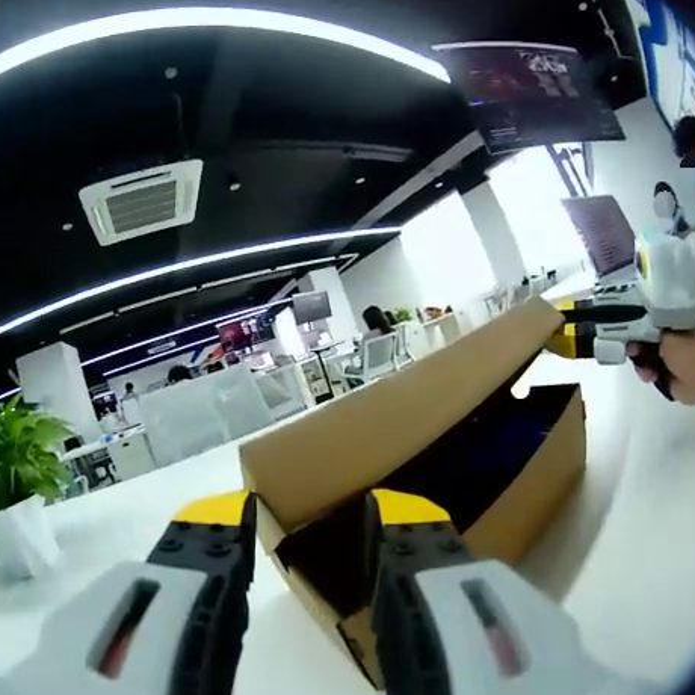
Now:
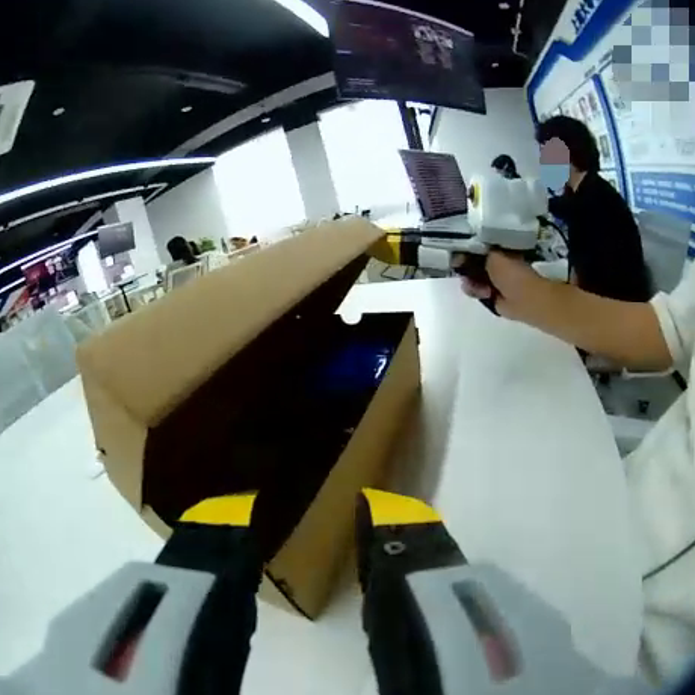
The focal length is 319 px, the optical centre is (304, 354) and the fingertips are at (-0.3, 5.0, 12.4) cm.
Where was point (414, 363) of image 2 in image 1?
[578, 439]
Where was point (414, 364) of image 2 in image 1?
[578, 441]
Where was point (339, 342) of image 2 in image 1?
[502, 419]
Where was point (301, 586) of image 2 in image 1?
[369, 651]
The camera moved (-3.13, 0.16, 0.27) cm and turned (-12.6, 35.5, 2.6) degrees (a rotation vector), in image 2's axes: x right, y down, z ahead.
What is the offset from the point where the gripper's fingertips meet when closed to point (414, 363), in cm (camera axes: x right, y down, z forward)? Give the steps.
Same point in image 1: (578, 439)
Lens distortion: too large to triangulate
Estimated depth ≈ 33.5 cm
Right of the camera ≈ 12.1 cm
Down from the camera ≈ 1.0 cm
From the fingertips = (right, down, depth) - fingertips = (12.1, 1.0, 33.5) - (-0.3, 5.0, 12.4) = (12.4, -4.0, 21.1) cm
Would the fingertips close on that exact spot? no
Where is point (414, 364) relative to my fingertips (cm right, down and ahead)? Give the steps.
Same point in image 1: (578, 441)
Lens distortion: too large to triangulate
Estimated depth ≈ 33.5 cm
Right of the camera ≈ 12.1 cm
Down from the camera ≈ 1.1 cm
From the fingertips = (right, down, depth) - fingertips = (12.1, 1.1, 33.5) - (-0.3, 5.0, 12.4) = (12.4, -3.9, 21.1) cm
Would the fingertips close on that exact spot? no
